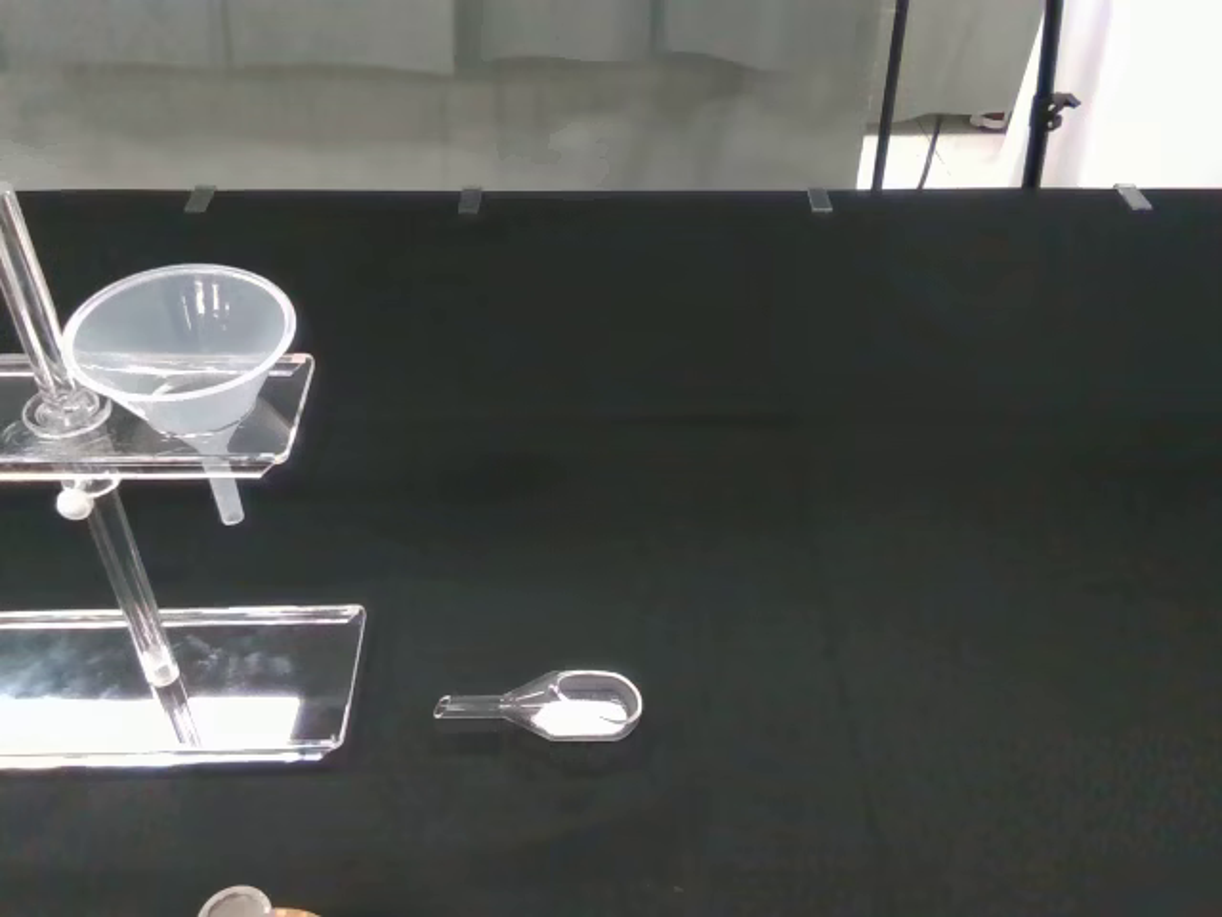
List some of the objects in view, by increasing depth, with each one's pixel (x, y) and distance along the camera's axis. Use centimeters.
- white plastic funnel: [189, 350], 51.8 cm
- clear acrylic stand: [136, 682], 61.9 cm

